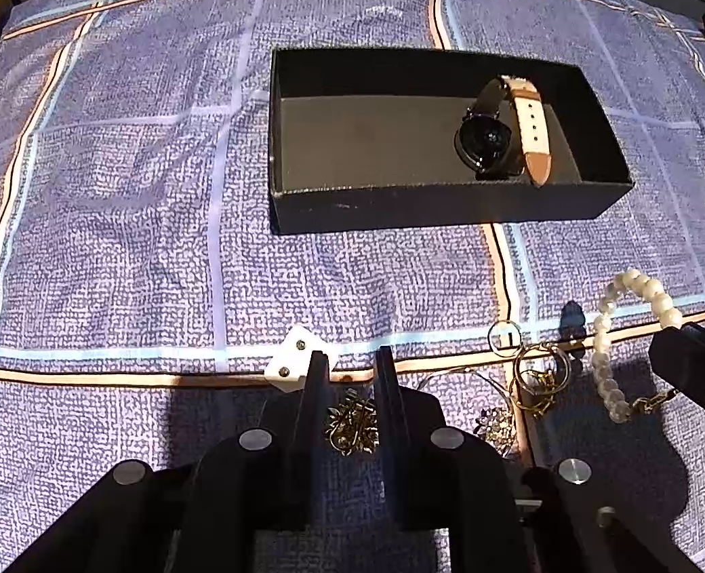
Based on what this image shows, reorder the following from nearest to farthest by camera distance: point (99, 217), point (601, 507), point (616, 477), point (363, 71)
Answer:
point (601, 507), point (616, 477), point (99, 217), point (363, 71)

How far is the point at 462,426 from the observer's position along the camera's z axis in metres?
0.186

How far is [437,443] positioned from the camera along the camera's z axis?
0.079 metres

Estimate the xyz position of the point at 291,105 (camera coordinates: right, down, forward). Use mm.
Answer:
(-38, -110, 234)

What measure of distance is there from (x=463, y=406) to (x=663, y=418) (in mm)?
129

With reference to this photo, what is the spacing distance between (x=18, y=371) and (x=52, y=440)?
4.4 centimetres

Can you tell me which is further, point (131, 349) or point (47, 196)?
point (47, 196)

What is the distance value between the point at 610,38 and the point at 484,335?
31.5 centimetres

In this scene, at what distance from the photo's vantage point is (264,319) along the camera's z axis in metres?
0.192

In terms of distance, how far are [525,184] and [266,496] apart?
17.4 cm

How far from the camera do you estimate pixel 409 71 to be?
22.2 cm

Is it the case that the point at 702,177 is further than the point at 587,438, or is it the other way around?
the point at 702,177

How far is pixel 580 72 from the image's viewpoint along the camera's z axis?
21.6 centimetres

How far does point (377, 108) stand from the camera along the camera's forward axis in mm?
238

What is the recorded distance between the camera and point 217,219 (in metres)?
0.206

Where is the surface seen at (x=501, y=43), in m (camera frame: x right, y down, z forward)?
(0.117, -0.187, 0.269)

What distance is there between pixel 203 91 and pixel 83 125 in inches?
3.41

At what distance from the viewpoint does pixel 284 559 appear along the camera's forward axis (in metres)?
0.153

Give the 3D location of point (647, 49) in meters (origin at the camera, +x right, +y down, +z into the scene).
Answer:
(0.290, -0.223, 0.279)

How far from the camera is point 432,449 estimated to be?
78mm

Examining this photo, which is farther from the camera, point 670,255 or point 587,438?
point 670,255

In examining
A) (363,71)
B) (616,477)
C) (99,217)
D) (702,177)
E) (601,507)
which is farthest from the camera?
(702,177)

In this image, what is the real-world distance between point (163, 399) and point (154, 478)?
116 millimetres
